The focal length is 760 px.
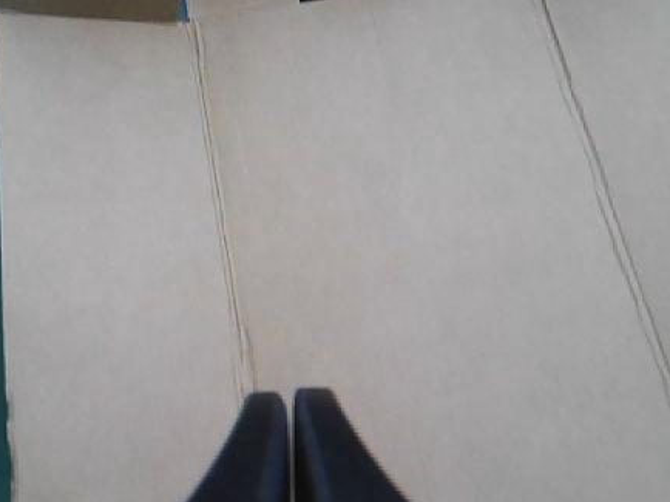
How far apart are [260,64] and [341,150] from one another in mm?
63

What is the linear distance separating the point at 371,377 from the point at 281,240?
0.07 metres

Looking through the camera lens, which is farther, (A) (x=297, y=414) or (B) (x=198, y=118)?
(B) (x=198, y=118)

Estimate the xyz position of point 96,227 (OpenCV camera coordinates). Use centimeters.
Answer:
(-11.2, -1.1, 35.3)

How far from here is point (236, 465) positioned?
0.09m

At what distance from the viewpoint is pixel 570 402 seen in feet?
1.07

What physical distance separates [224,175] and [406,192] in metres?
0.09

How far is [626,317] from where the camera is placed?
0.34 meters

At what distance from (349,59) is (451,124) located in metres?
0.06

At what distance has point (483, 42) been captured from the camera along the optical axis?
382 mm

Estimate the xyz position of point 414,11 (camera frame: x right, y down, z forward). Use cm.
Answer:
(4.0, -12.0, 38.8)

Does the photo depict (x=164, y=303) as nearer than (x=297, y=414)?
No

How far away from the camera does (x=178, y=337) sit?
336mm

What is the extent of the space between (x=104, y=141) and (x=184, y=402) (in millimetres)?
134

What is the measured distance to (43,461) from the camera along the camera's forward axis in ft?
1.05

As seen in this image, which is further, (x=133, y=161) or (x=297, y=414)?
(x=133, y=161)

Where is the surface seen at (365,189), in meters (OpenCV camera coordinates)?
(0.014, -0.029, 0.357)

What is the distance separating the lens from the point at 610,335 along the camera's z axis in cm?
33.5

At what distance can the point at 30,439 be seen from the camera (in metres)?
0.32

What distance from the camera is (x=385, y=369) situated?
331 millimetres

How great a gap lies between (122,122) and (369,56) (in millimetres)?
126
